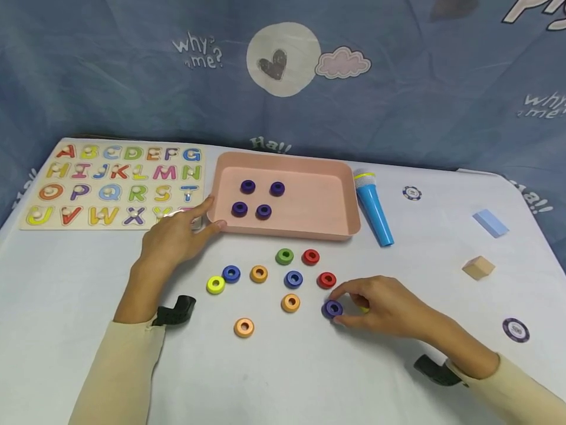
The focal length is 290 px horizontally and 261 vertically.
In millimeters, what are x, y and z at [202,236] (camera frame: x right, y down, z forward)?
(-123, 42, 428)

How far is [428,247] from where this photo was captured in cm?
55.0

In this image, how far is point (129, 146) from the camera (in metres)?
0.574

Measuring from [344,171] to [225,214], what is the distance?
10.94 inches

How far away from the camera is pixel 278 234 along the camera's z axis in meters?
0.525

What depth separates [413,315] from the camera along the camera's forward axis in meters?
0.366

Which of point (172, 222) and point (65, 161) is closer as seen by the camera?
point (172, 222)

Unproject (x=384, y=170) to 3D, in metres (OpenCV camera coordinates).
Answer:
(0.226, -0.106, 0.661)

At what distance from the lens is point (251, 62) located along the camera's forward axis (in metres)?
0.479

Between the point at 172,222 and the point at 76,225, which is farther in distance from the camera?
the point at 76,225

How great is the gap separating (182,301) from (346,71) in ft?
1.634

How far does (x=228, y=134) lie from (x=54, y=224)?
385 millimetres

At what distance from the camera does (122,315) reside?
0.326m

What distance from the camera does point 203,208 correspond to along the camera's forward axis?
456mm

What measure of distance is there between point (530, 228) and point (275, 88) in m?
0.582

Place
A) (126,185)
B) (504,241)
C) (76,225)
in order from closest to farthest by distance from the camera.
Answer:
(76,225) < (126,185) < (504,241)

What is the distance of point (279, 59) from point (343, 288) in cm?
41.7

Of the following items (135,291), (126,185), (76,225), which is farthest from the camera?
(126,185)

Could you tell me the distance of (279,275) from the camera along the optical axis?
47.6cm

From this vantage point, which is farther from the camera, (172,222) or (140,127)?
(140,127)

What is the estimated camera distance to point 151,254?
360 mm

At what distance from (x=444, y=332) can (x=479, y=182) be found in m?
0.460

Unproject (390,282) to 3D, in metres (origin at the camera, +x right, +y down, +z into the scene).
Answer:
(0.143, 0.104, 0.395)
